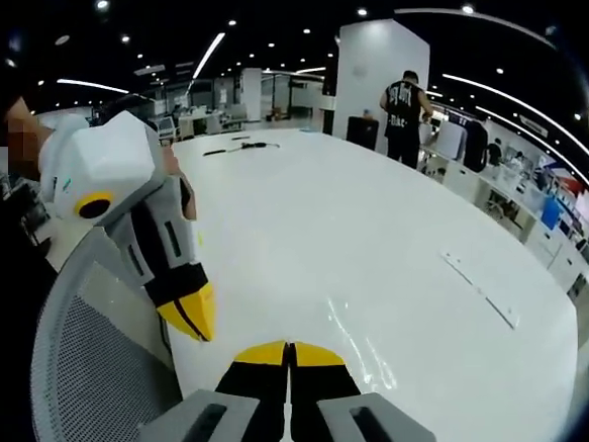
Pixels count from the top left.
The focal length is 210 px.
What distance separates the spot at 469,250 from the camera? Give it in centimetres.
About 46.2 cm.

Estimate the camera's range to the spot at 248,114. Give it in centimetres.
The depth is 554.5 cm.

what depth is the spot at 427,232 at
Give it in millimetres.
519 mm, roughly.

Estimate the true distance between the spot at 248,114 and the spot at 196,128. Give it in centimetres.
approx 175.8 cm

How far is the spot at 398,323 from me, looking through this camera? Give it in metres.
Around 0.285 m.

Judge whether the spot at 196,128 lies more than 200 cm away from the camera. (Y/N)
Y

